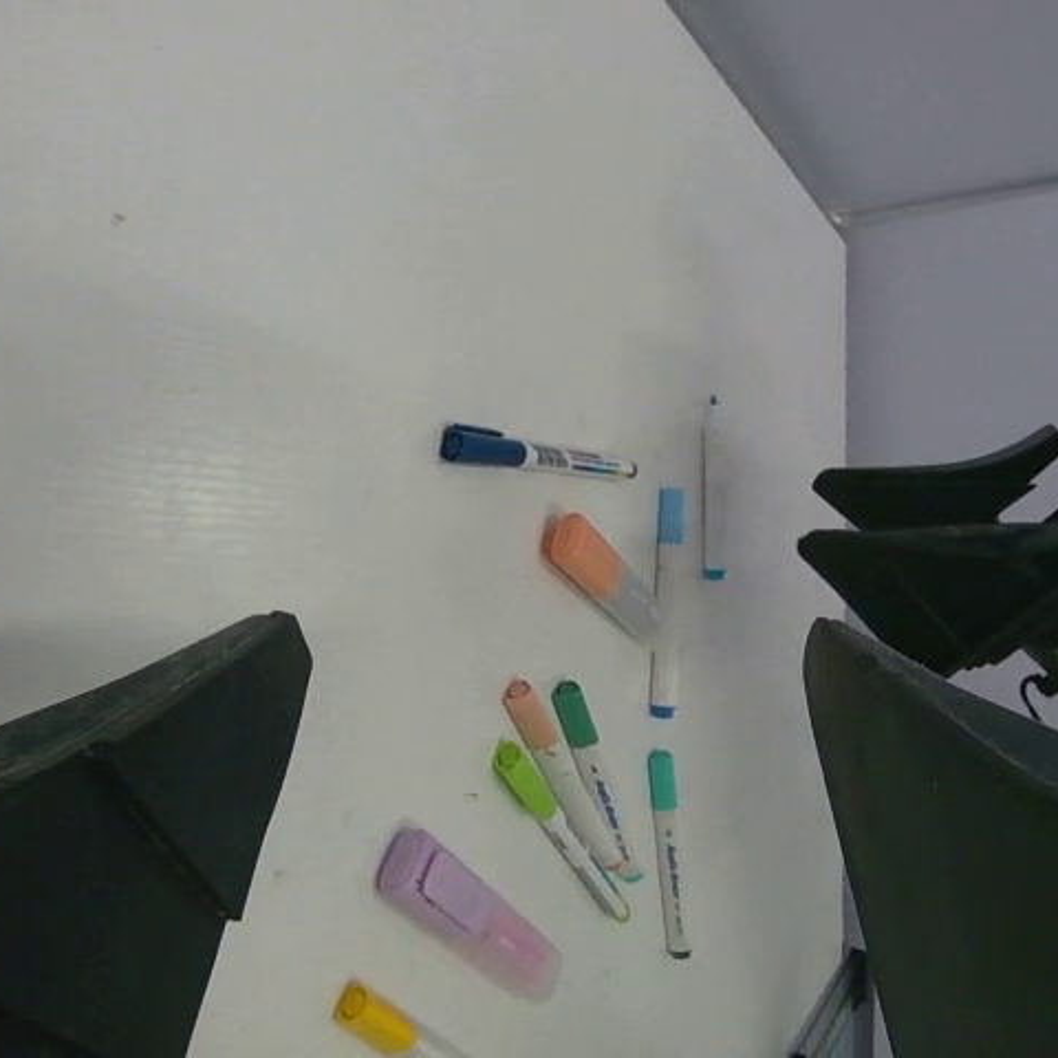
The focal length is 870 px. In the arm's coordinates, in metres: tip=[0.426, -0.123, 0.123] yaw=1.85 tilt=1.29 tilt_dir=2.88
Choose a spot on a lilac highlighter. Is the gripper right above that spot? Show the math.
Lilac highlighter: pixel (424, 880)
Where the gripper would land: (142, 619)
Gap right in the picture ≈ 0.091 m
Gap up in the picture ≈ -0.084 m
Picture right, in the arm's axes = (cos(yaw), sin(yaw)) = (cos(1.85), sin(1.85)) = (-0.276, 0.961)
Picture up, in the arm's axes = (-sin(yaw), cos(yaw)) = (-0.961, -0.276)
Move = gap right * picture right + gap up * picture up = 0.091 * (-0.276, 0.961) + (-0.084) * (-0.961, -0.276) = (0.056, 0.111) m
Goal = tip + move = (0.426, -0.123) + (0.056, 0.111) = (0.482, -0.012) m
Distance to move = sqrt(0.056^2 + 0.111^2) = 0.124 m
Lined up (within 0.02 m)? 0.124 >= 0.02, so no
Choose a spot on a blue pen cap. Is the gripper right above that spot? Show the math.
Blue pen cap: pixel (477, 446)
Where the gripper would land: (142, 619)
Gap right in the picture ≈ 0.118 m
Gap up in the picture ≈ 0.060 m
Picture right, in the arm's axes = (cos(yaw), sin(yaw)) = (cos(1.85), sin(1.85)) = (-0.276, 0.961)
Picture up, in the arm's axes = (-sin(yaw), cos(yaw)) = (-0.961, -0.276)
Move = gap right * picture right + gap up * picture up = 0.118 * (-0.276, 0.961) + 0.060 * (-0.961, -0.276) = (-0.090, 0.097) m
Goal = tip + move = (0.426, -0.123) + (-0.090, 0.097) = (0.336, -0.026) m
Distance to move = sqrt((-0.090)^2 + 0.097^2) = 0.132 m
Lined up (within 0.02 m)? 0.132 >= 0.02, so no
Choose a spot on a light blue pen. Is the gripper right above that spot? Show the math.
Light blue pen: pixel (660, 761)
Where the gripper would land: (142, 619)
Gap right in the picture ≈ 0.291 m
Gap up in the picture ≈ -0.078 m
Picture right, in the arm's axes = (cos(yaw), sin(yaw)) = (cos(1.85), sin(1.85)) = (-0.276, 0.961)
Picture up, in the arm's axes = (-sin(yaw), cos(yaw)) = (-0.961, -0.276)
Move = gap right * picture right + gap up * picture up = 0.291 * (-0.276, 0.961) + (-0.078) * (-0.961, -0.276) = (-0.005, 0.301) m
Goal = tip + move = (0.426, -0.123) + (-0.005, 0.301) = (0.421, 0.178) m
Distance to move = sqrt((-0.005)^2 + 0.301^2) = 0.301 m
Lined up (within 0.02 m)? 0.301 >= 0.02, so no
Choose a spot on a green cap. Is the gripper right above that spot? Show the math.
Green cap: pixel (576, 721)
Where the gripper would land: (142, 619)
Gap right in the picture ≈ 0.201 m
Gap up in the picture ≈ -0.047 m
Picture right, in the arm's axes = (cos(yaw), sin(yaw)) = (cos(1.85), sin(1.85)) = (-0.276, 0.961)
Picture up, in the arm's axes = (-sin(yaw), cos(yaw)) = (-0.961, -0.276)
Move = gap right * picture right + gap up * picture up = 0.201 * (-0.276, 0.961) + (-0.047) * (-0.961, -0.276) = (-0.010, 0.206) m
Goal = tip + move = (0.426, -0.123) + (-0.010, 0.206) = (0.416, 0.083) m
Distance to move = sqrt((-0.010)^2 + 0.206^2) = 0.206 m
Lined up (within 0.02 m)? 0.206 >= 0.02, so no
